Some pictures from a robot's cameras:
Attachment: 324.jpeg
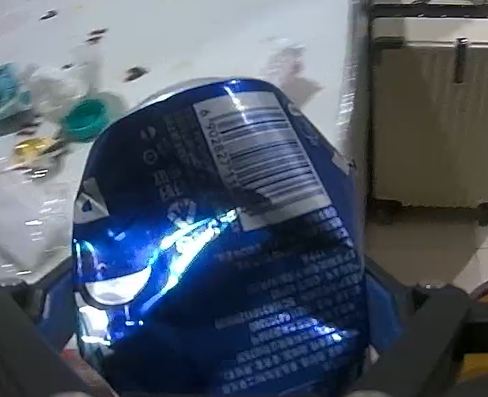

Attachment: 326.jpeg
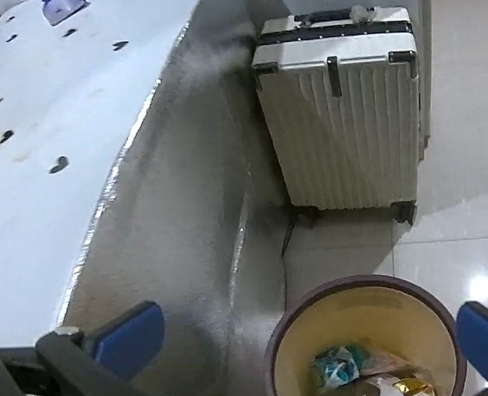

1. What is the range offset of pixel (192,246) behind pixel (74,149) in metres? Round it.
0.12
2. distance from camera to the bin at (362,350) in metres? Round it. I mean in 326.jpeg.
0.66
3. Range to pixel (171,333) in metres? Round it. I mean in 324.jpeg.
0.11
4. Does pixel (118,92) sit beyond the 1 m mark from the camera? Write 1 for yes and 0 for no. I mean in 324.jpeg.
0
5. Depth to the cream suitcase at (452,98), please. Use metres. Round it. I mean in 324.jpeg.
0.94
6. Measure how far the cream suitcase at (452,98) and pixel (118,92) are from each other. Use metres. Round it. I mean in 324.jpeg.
0.68
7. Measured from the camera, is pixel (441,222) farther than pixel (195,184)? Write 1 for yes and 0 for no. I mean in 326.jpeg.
1
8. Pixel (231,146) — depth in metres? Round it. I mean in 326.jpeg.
0.83
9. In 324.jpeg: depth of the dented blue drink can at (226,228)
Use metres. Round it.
0.12
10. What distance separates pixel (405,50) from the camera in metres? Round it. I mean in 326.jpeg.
0.82
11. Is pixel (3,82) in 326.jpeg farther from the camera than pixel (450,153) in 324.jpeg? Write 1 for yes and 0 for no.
0
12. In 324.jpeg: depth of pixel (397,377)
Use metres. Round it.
0.07
